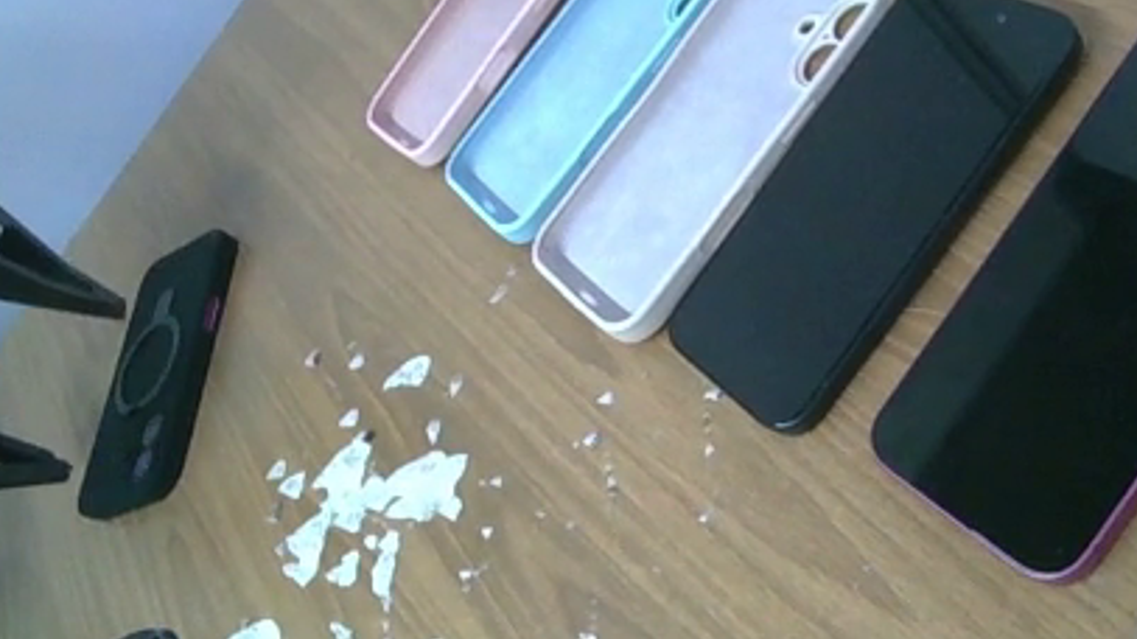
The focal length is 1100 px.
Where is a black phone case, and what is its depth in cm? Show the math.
Pixel: (169, 343)
Edge pixels: (121, 514), (199, 237)
Span in the image = √((199 - 121)² + (514 - 237)²) = 288 px
True span ≈ 15.2 cm
Distance = focal length × true span / span in the image = 1100 × 15.2 / 288 = 58.1 cm
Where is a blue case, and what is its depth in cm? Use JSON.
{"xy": [617, 29], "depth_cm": 45.2}
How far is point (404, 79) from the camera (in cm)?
53.7
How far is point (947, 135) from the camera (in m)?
0.322
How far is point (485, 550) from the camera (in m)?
0.375
